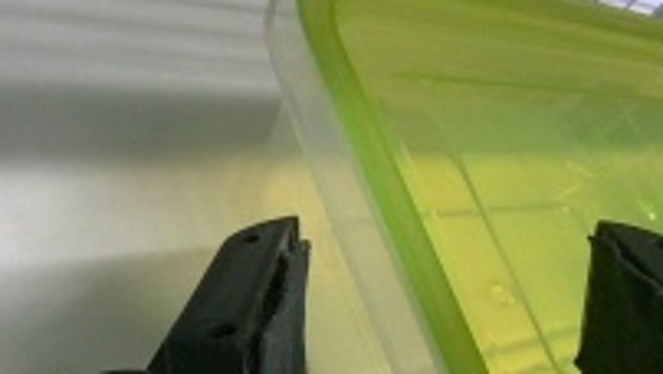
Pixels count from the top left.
In camera coordinates, pixel 260,116 has a depth of 16.8 cm.
Relative to the camera, pixel 192,54 is deeper than pixel 388,237 by 7.3 cm.
The range from the camera to pixel 438,355 is 8.6 cm.
Relative to the camera, pixel 185,96 sits at a depth of 15.9 cm.
